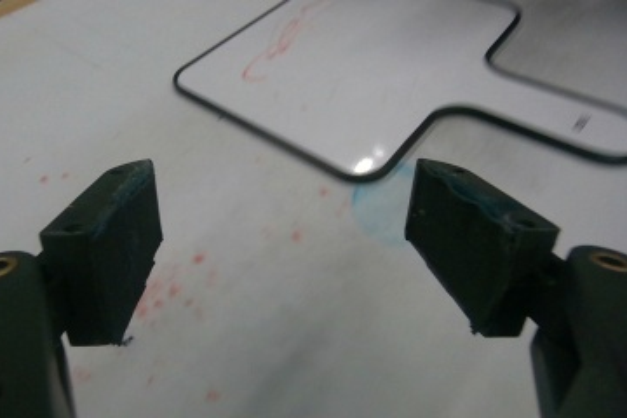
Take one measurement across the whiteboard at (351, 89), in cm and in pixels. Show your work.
Real size ≈ 22.9 cm
Endpoints: (178, 89), (561, 89)
Size in the image = 561 - 178 = 383 px
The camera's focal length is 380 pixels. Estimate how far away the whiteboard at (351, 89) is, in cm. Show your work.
Depth = focal length * real size / size in the image = 380 * 22.9 / 383 = 22.7 cm
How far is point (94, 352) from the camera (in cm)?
15.1
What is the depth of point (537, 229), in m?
0.074
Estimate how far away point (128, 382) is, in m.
0.143
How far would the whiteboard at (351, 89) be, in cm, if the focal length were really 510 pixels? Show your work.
Depth = focal length * real size / size in the image = 510 * 22.9 / 383 = 30.5 cm
